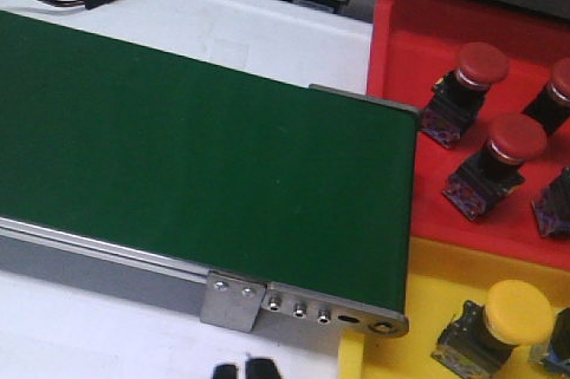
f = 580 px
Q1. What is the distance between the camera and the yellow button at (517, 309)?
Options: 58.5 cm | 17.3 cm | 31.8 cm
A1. 31.8 cm

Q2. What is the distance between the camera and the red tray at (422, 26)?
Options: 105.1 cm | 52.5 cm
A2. 52.5 cm

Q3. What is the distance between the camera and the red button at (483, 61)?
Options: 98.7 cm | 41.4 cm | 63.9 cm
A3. 41.4 cm

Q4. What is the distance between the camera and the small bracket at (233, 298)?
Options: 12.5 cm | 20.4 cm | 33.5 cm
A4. 33.5 cm

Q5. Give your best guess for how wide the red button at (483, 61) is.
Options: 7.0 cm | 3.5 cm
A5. 3.5 cm

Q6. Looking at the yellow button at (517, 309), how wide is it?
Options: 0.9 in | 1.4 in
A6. 1.4 in

